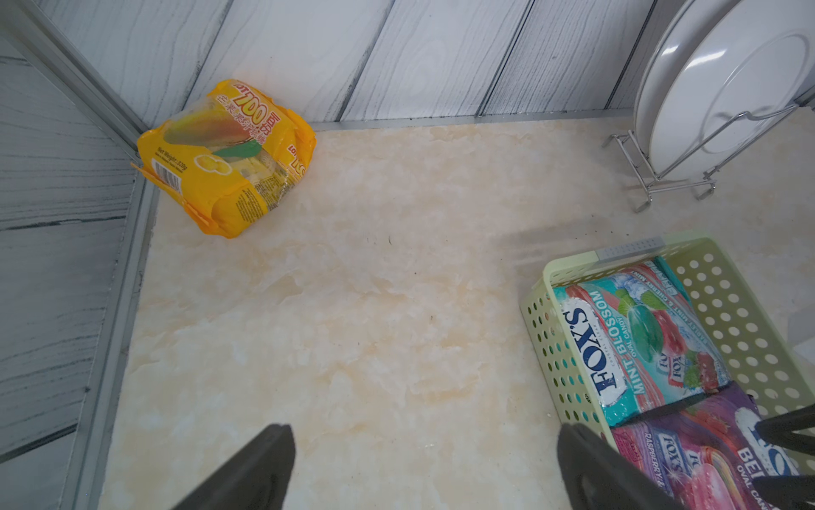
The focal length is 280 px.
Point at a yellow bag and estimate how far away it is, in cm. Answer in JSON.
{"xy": [230, 151], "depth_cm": 32.9}
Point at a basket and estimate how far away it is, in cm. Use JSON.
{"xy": [751, 351], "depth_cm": 28.4}
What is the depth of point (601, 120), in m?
0.480
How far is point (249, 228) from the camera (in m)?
0.353
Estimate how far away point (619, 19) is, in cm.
37.6
